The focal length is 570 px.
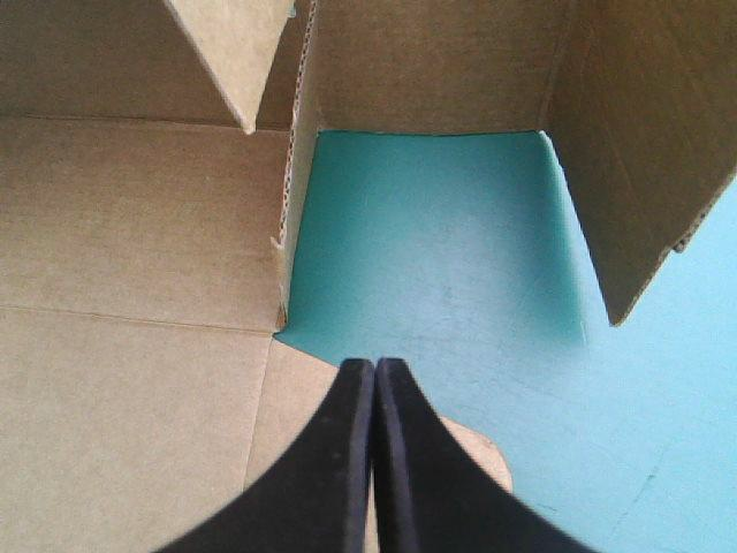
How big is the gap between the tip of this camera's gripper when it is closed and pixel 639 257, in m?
0.105

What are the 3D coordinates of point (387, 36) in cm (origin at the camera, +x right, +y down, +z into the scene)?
(0.8, -8.3, 22.2)

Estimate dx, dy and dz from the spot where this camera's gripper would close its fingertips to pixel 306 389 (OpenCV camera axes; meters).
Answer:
(-0.025, 0.024, 0.106)

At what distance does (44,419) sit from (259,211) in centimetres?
12.2

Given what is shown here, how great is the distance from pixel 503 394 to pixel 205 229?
0.147 meters

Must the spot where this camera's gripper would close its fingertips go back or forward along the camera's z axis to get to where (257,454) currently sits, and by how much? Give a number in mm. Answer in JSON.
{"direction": "forward", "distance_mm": 99}

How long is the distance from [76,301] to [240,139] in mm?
103

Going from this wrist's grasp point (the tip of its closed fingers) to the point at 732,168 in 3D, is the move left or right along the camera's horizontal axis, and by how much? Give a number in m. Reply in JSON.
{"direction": "right", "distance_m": 0.079}

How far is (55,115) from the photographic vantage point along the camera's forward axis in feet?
0.941

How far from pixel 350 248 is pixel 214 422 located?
0.295 ft

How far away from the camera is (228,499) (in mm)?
216

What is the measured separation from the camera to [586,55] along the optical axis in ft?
0.668

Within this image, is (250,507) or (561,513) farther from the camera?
(561,513)

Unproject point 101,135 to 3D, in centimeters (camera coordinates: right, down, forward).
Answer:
(-13.0, -5.6, 28.1)

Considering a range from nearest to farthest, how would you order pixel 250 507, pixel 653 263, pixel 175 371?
1. pixel 250 507
2. pixel 653 263
3. pixel 175 371

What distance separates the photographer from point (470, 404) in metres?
0.220

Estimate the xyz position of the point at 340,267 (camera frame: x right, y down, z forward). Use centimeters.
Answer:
(-1.2, 0.8, 24.6)

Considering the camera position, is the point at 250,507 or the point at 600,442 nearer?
the point at 250,507

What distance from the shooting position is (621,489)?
0.205 meters

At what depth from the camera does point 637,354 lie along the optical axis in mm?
221

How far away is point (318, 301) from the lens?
0.793 ft

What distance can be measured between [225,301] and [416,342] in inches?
3.30

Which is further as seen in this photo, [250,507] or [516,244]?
[516,244]

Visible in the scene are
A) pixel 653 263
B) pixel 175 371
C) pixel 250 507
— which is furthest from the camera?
pixel 175 371

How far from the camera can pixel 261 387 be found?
0.230 meters

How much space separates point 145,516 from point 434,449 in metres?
0.177

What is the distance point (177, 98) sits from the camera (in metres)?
0.266
